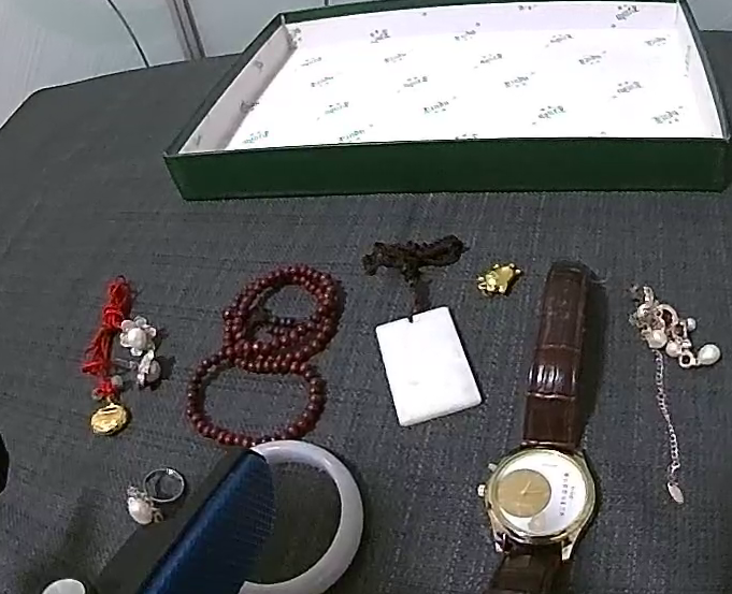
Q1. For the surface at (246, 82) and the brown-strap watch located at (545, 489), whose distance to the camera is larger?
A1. the surface at (246, 82)

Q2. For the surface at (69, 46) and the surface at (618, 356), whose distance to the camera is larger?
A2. the surface at (69, 46)

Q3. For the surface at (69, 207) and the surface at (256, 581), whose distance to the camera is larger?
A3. the surface at (69, 207)

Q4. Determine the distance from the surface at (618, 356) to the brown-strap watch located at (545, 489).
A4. roughly 7.3 cm

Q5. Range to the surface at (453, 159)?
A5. roughly 34.4 cm

